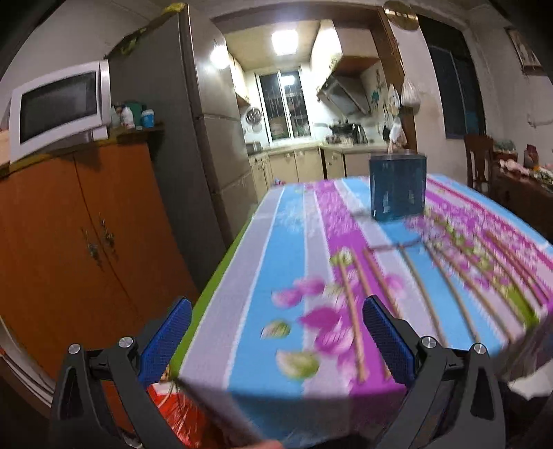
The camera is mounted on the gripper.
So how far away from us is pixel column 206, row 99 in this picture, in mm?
794 mm

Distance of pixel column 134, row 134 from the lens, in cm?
63.9 cm

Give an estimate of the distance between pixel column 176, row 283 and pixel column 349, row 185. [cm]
86.1 cm

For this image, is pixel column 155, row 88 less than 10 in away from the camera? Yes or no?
no

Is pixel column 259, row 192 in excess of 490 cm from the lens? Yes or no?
no

